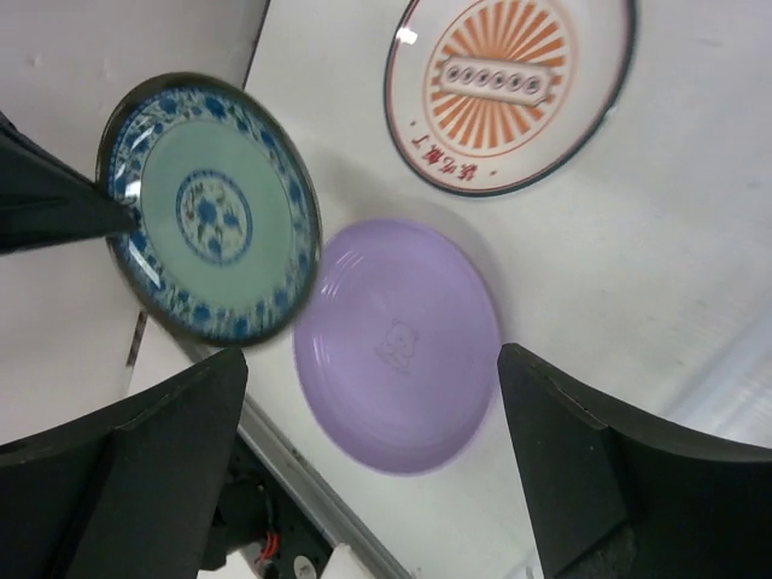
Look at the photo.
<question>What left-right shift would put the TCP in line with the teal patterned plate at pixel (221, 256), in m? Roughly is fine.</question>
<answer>For the teal patterned plate at pixel (221, 256): 0.09 m to the left.</answer>
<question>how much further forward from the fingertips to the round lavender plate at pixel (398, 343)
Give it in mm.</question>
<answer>Looks like 134 mm.</answer>
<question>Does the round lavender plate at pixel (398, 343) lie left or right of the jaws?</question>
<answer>Right, judging by the image.</answer>
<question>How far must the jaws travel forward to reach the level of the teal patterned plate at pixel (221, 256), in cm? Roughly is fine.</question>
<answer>11 cm ahead.</answer>
